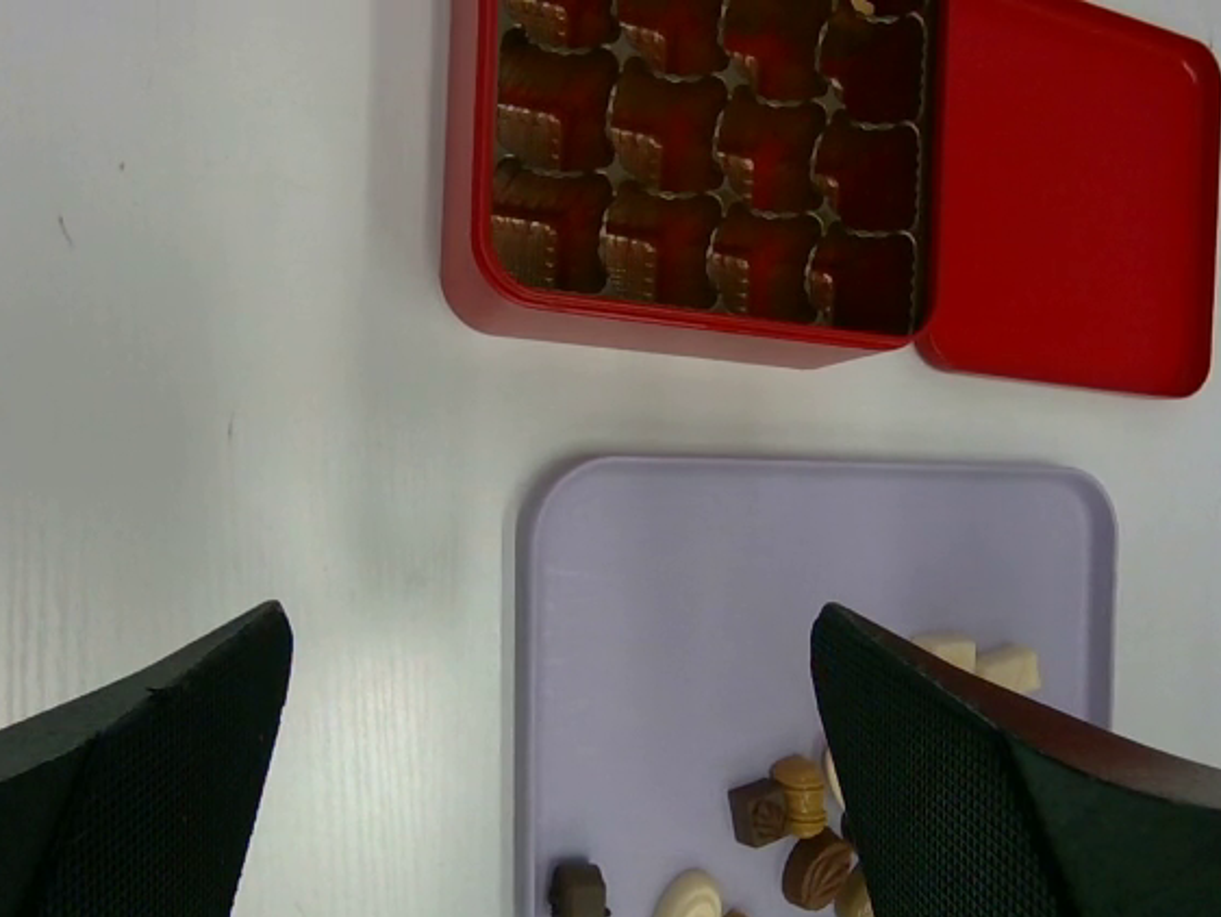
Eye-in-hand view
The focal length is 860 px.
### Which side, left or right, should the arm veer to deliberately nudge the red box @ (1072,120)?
Right

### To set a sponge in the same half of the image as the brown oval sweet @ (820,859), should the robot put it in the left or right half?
Right

